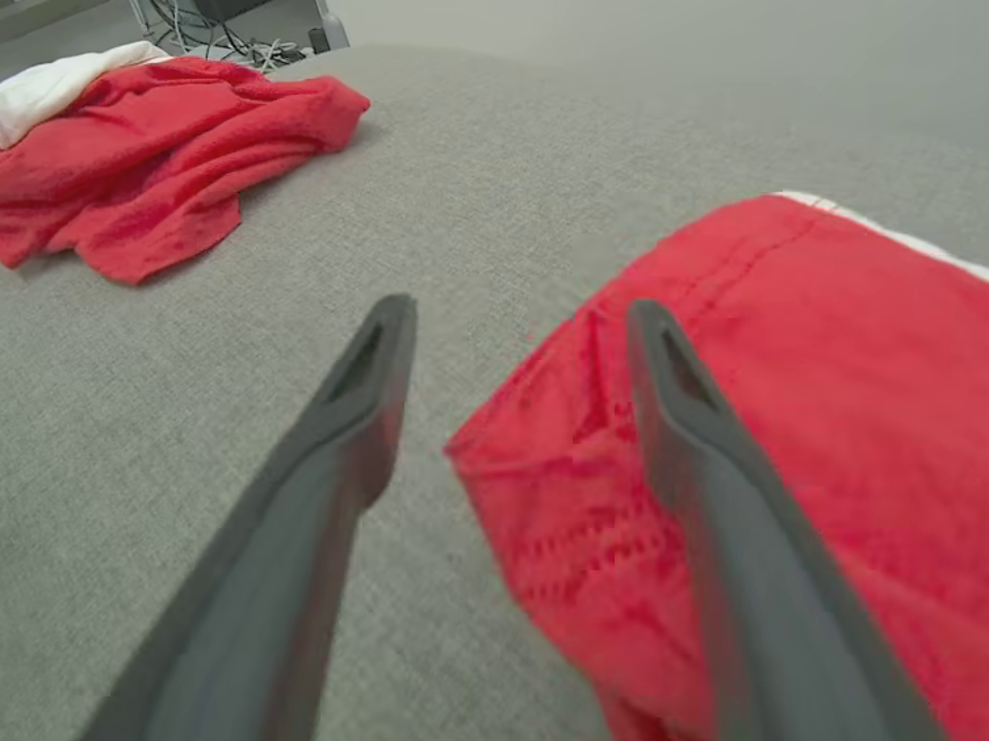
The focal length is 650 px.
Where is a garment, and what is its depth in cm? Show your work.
Position in the image: (125, 176)
Endpoints: (6, 266), (272, 81)
Size in the image = √((272 - 6)² + (266 - 81)²) = 324 px
True size ≈ 16.8 cm
Depth = focal length × true size / size in the image = 650 × 16.8 / 324 = 33.7 cm
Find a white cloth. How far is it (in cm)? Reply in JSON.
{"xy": [32, 93], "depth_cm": 32.9}
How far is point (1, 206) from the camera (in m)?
0.304
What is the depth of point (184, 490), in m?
0.200
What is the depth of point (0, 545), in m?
0.199
